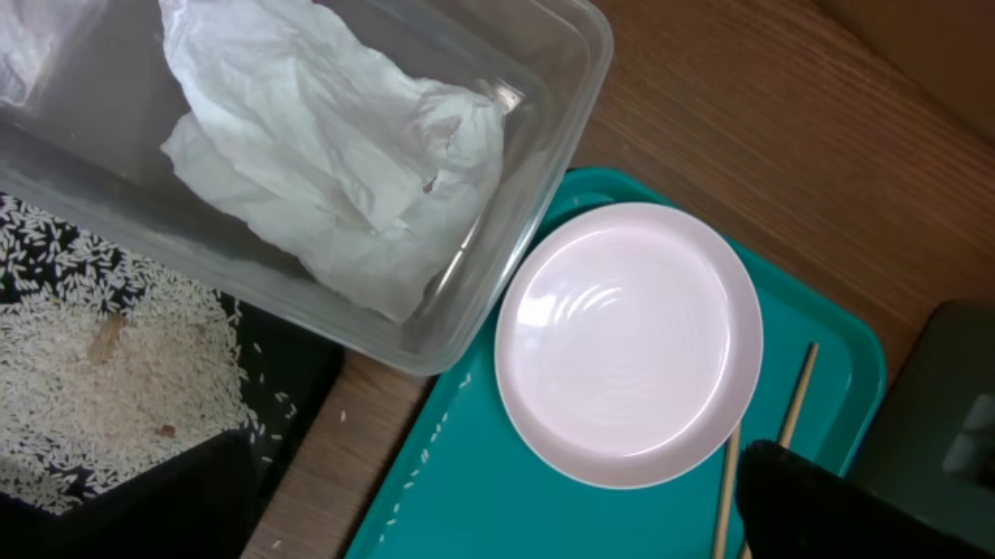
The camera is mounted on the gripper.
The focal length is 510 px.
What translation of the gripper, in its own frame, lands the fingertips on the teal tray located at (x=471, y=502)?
Left by 0.7 in, then down by 8.1 in, then forward by 6.5 in.
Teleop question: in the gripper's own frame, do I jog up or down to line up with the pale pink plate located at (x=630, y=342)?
Down.
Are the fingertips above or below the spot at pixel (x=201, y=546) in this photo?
Above.
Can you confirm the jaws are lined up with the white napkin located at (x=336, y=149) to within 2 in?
No.
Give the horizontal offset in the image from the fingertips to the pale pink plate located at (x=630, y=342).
Right by 3.5 in.
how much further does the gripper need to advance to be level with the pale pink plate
8.8 in.
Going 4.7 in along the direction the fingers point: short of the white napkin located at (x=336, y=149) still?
Yes.
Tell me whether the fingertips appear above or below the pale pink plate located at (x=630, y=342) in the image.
Below.
